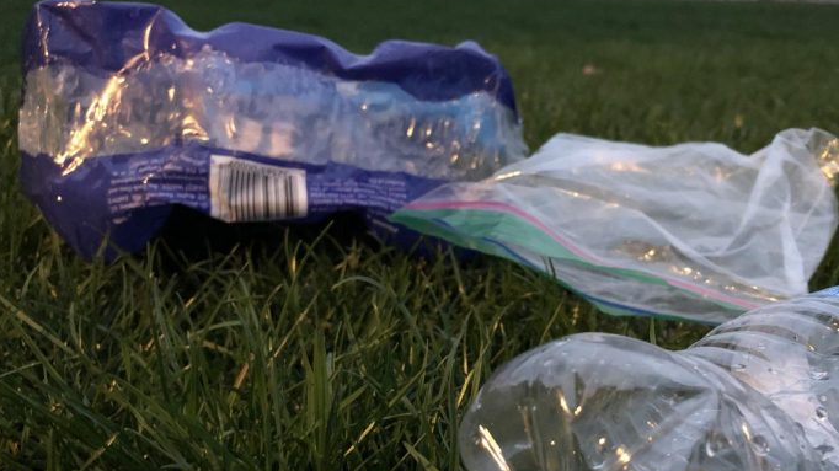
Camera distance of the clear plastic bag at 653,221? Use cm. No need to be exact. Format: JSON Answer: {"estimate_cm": 51}
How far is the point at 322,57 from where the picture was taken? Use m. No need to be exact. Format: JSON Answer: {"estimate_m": 0.52}
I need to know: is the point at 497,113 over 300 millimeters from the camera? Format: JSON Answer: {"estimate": true}
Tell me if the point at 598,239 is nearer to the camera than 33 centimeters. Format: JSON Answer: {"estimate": false}
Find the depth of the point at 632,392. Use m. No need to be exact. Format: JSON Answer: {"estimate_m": 0.33}
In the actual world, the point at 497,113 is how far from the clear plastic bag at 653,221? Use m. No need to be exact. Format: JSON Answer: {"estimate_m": 0.09}
